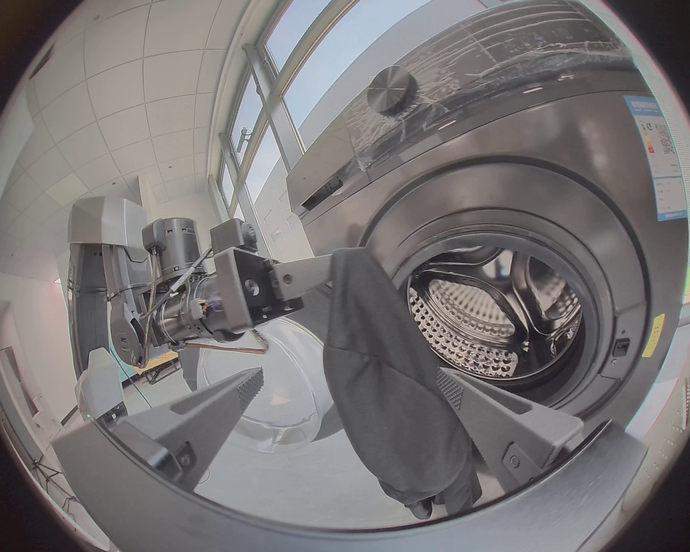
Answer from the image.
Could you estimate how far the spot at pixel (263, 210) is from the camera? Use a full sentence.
The estimated depth of the spot at pixel (263, 210) from the camera is 88.1 inches.
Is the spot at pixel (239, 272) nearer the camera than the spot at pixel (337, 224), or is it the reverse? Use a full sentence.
Between the spot at pixel (239, 272) and the spot at pixel (337, 224), the one closer to the camera is the spot at pixel (239, 272).
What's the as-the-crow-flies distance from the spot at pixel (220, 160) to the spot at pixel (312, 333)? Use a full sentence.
Between the spot at pixel (220, 160) and the spot at pixel (312, 333), the distance is 155.2 inches.
